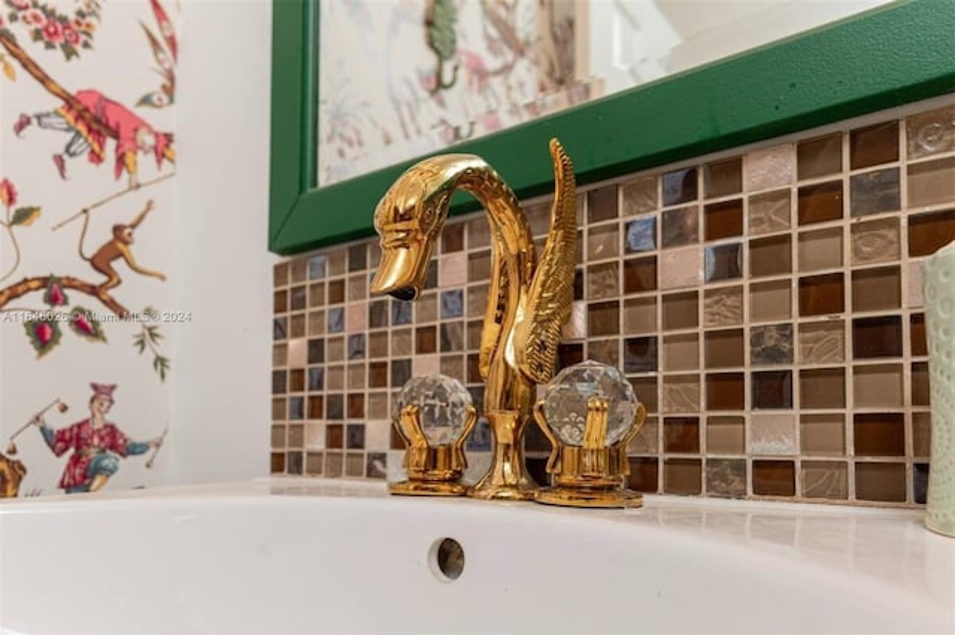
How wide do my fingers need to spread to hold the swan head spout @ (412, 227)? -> Approximately 36 mm.
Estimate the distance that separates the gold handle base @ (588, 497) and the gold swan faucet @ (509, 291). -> Approximately 141 mm.
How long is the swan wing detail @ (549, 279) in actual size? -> Approximately 139 mm.
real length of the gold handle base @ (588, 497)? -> Approximately 58 mm.
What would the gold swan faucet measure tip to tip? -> Approximately 201 mm.
